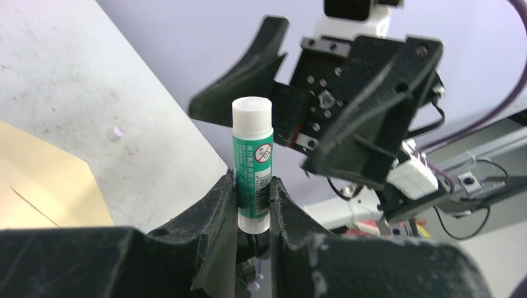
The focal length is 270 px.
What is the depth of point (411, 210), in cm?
49.2
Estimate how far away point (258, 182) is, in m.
0.13
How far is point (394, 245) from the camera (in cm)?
3.2
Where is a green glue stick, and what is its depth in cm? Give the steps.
Pixel: (253, 167)
Endpoints: (233, 165), (271, 165)
Size in the image = 271 − 233 = 38 px
Physical size ≈ 1.8 cm
Depth = focal length × physical size / size in the image = 270 × 1.8 / 38 = 12.8 cm
